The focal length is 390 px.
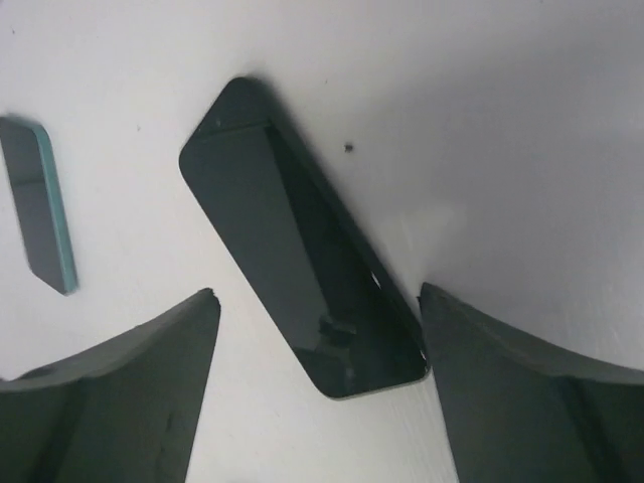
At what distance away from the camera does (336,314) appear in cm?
17.8

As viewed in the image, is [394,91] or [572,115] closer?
[572,115]

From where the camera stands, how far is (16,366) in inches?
23.25

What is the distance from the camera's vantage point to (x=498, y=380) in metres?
0.082

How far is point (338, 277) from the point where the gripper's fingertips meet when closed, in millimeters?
23

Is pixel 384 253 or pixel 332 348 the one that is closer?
pixel 384 253

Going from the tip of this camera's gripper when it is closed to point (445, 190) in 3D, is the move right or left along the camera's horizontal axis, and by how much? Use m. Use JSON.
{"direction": "right", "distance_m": 0.044}

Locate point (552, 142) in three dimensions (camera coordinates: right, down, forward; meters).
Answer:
(0.068, -0.031, 0.115)

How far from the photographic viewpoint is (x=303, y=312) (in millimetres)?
189

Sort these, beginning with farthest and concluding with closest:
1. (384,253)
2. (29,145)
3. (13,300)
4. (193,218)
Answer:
1. (13,300)
2. (29,145)
3. (193,218)
4. (384,253)

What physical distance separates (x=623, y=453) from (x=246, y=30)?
17.8 centimetres

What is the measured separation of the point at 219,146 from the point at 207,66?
0.038 metres

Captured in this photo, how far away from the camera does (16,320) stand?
1.657 feet

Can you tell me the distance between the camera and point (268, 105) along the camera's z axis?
161mm

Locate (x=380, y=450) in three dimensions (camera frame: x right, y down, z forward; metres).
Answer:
(0.029, 0.103, 0.199)

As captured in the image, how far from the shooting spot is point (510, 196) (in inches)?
4.99

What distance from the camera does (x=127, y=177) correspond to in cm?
25.0

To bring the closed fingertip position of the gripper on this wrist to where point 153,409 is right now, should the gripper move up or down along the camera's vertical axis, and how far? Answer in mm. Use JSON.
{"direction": "down", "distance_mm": 20}

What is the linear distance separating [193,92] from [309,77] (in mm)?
71

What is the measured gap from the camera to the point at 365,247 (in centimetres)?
16.2

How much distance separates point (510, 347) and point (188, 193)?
18.5cm

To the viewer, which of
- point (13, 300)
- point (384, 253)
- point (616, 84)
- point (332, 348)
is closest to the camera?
point (616, 84)

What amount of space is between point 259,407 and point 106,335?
0.187 m

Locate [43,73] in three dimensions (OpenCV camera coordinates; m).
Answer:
(-0.192, -0.119, 0.267)

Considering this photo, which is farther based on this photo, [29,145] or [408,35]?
[29,145]

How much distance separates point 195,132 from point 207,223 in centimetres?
5.3

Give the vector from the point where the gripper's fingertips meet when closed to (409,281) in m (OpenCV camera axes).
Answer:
(0.036, -0.004, 0.009)
